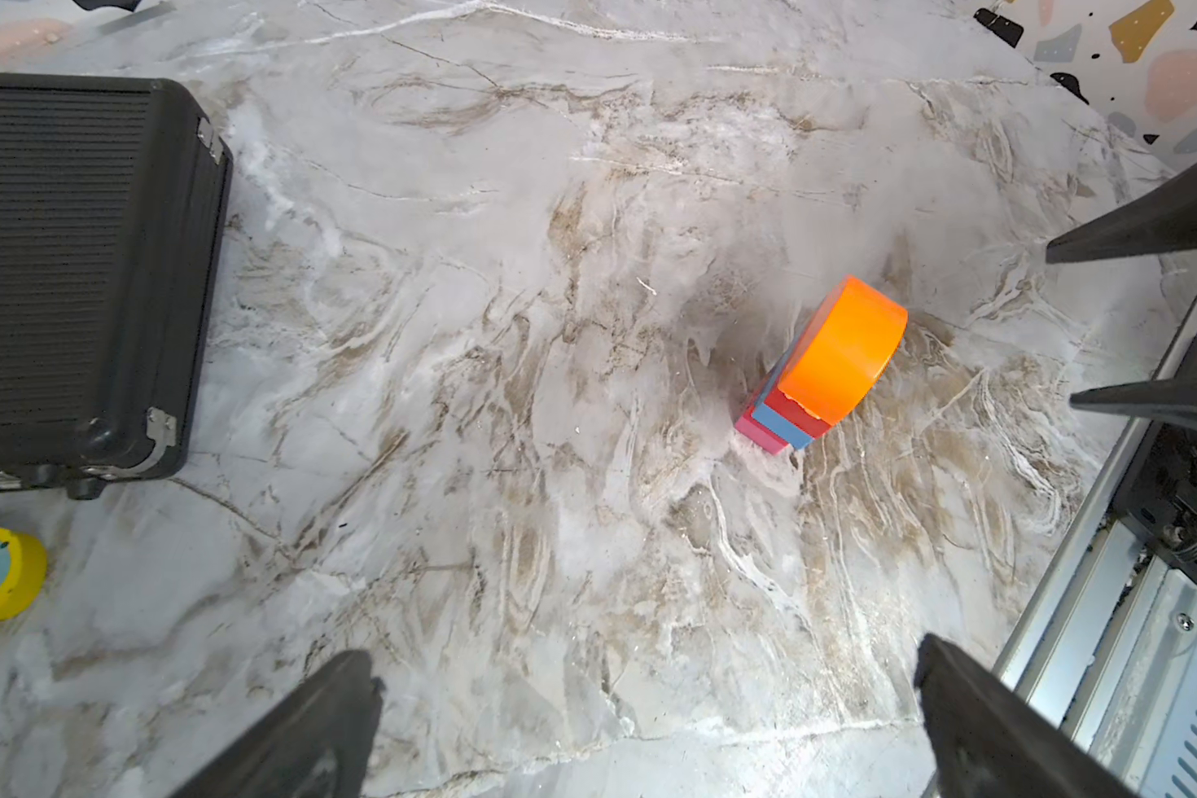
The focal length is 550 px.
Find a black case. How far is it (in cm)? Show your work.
Location: (28, 277)
Edges: (53, 76), (53, 485)
Size in pixels = 485 - 76 = 409 px
Actual size: about 20.8 cm
Distance from the camera = focal length * actual size / size in pixels = 550 * 20.8 / 409 = 28.0 cm
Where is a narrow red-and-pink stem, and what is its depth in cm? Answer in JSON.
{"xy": [791, 421], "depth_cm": 27.6}
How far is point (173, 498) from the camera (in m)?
0.292
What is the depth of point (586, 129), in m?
0.436
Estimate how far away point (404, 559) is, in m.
0.298
